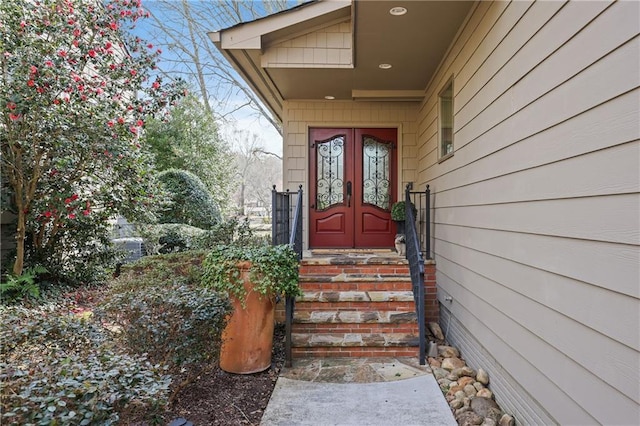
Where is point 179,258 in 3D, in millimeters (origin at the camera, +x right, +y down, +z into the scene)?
(-1964, 636, 5438)

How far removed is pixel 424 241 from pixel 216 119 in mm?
9443

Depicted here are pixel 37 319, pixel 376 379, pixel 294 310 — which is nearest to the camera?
pixel 37 319

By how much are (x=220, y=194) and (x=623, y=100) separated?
11.4 metres

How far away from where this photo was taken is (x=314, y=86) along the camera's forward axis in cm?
529

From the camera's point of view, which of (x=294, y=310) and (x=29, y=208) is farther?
(x=29, y=208)

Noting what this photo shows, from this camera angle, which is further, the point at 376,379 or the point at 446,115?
the point at 446,115

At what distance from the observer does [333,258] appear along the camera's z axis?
4.84m

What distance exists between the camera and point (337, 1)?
419 cm

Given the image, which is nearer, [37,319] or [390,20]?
[37,319]

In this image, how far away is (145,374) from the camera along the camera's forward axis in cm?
167

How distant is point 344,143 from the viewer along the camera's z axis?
19.9 feet

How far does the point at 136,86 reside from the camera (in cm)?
555

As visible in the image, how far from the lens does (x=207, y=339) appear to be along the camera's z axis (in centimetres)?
286

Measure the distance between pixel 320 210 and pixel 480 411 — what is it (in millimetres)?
3850

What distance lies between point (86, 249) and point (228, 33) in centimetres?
394

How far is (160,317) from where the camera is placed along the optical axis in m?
2.62

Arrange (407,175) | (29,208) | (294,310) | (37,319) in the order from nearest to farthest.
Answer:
1. (37,319)
2. (294,310)
3. (29,208)
4. (407,175)

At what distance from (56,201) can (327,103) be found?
3.90 metres

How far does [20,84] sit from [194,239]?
3.62 meters

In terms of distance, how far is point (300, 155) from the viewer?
598 cm

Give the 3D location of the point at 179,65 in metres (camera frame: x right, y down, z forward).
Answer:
(-4.64, -4.88, 12.86)

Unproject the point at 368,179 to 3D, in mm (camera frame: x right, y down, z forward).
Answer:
(755, -522, 6059)
